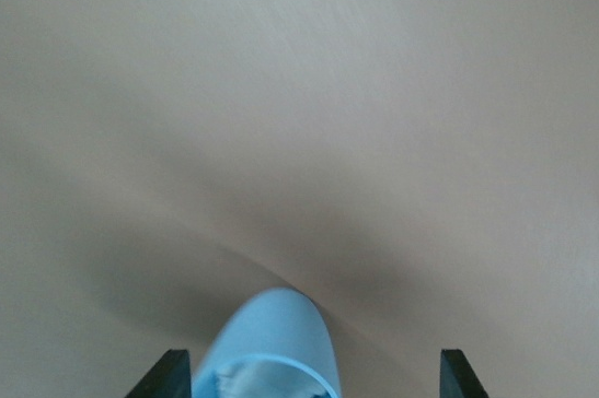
**Which direction, left or right, aligns the end effector with the blue cup near x=277, y=327?
A) left
B) right**
A

**In the image from the wrist camera, what shift lines the gripper up on the white tissue near x=263, y=395?
A) left 1.5 inches / up 2.4 inches
B) right 1.5 inches / down 2.4 inches
C) left 1.5 inches / down 2.4 inches
D) right 1.5 inches / up 2.4 inches**
C

**In gripper-forward terms, how far away is the white tissue near x=263, y=395 from the tips?
A) 5.1 inches
B) 3.2 inches**
B

**How far forward must the end effector still travel before its fingertips come level with the blue cup near x=277, y=327?
A) 1.8 inches
B) 2.5 inches
C) 1.2 inches
D) 0.9 inches**
B

